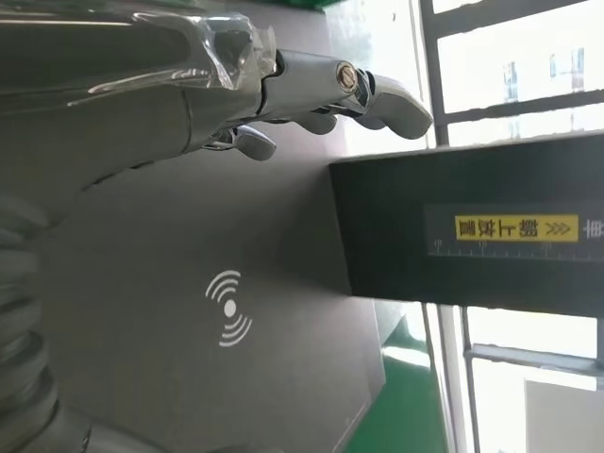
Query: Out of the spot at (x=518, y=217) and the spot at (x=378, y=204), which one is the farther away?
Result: spot at (x=378, y=204)
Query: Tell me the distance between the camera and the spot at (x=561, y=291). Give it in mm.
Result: 271
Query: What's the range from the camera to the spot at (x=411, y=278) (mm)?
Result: 336
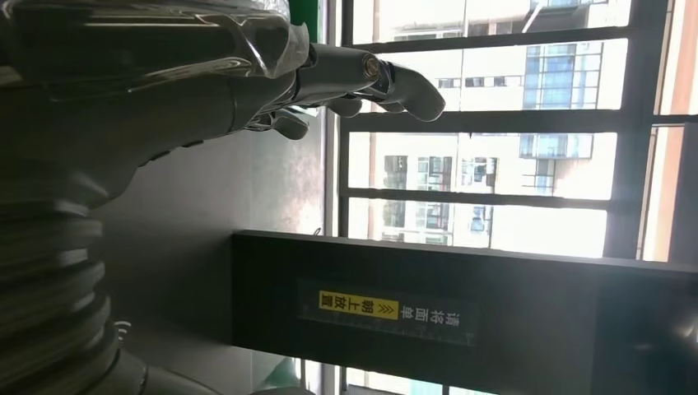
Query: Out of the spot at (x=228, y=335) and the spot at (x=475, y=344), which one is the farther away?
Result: spot at (x=228, y=335)
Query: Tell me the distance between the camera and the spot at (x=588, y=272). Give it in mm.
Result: 282
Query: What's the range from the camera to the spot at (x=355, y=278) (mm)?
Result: 343
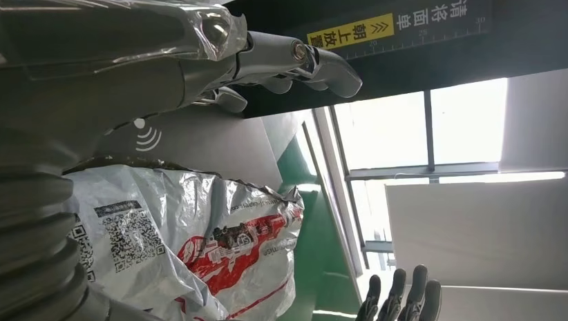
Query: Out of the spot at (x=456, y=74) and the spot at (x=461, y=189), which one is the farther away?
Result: spot at (x=461, y=189)
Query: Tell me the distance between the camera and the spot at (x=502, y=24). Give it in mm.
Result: 234
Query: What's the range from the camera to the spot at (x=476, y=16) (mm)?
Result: 237
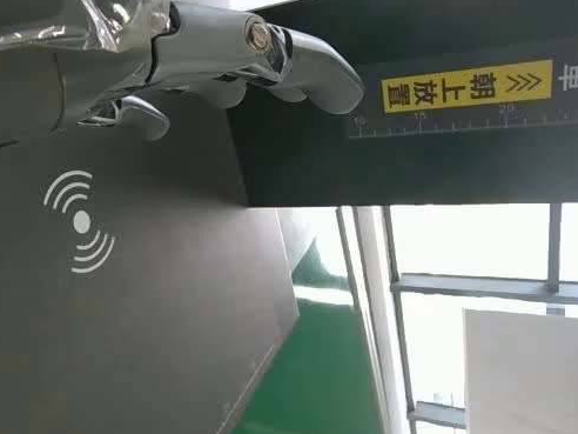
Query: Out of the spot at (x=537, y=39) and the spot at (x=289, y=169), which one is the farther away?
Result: spot at (x=289, y=169)
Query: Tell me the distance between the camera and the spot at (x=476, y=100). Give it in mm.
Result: 271
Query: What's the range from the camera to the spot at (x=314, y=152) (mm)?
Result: 318
